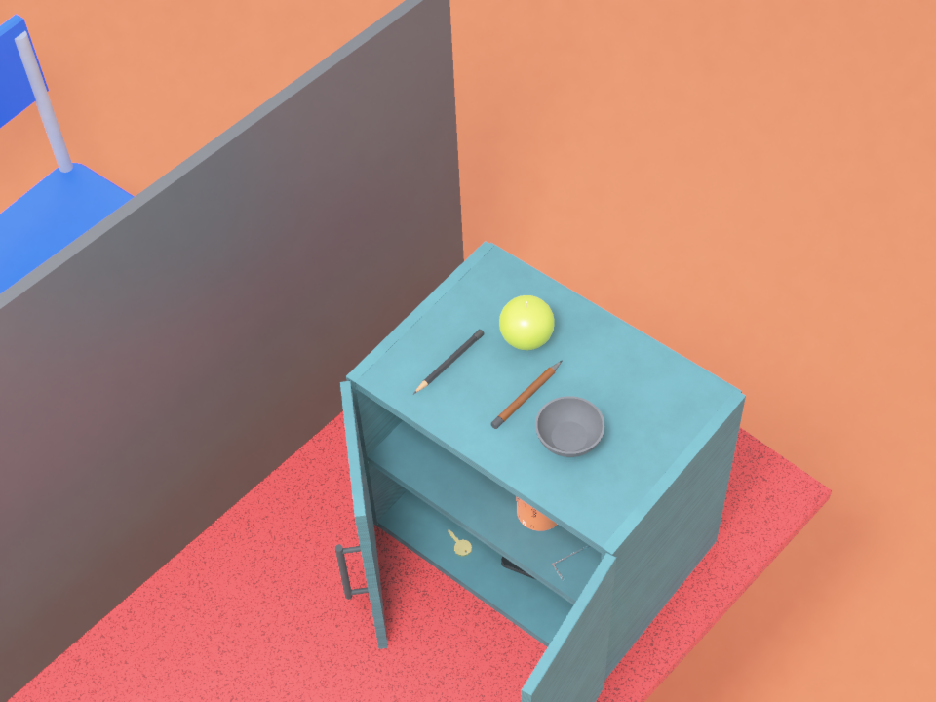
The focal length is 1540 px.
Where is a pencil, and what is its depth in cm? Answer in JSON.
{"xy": [450, 360], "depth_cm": 207.1}
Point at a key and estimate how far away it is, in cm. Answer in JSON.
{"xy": [461, 545], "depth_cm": 233.4}
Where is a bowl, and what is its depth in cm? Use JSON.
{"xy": [569, 426], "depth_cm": 200.8}
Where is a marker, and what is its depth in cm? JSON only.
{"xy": [525, 396], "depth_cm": 203.0}
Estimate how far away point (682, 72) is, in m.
3.917
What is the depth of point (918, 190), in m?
3.654
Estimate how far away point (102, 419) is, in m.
2.240
